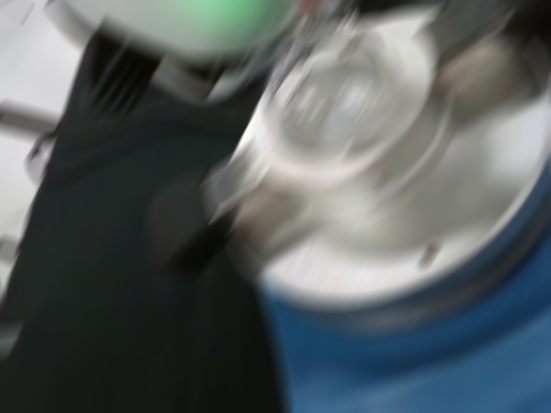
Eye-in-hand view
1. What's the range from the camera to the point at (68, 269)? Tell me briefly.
Approximately 435 millimeters.
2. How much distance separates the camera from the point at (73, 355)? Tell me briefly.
It's 381 millimeters away.
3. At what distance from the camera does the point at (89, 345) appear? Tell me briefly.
I'd say 377 millimeters.
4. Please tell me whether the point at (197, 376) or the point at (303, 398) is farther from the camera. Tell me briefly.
The point at (197, 376) is farther.
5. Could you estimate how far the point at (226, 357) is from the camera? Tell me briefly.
Approximately 312 millimeters.
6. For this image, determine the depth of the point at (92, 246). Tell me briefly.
Maybe 435 millimeters.
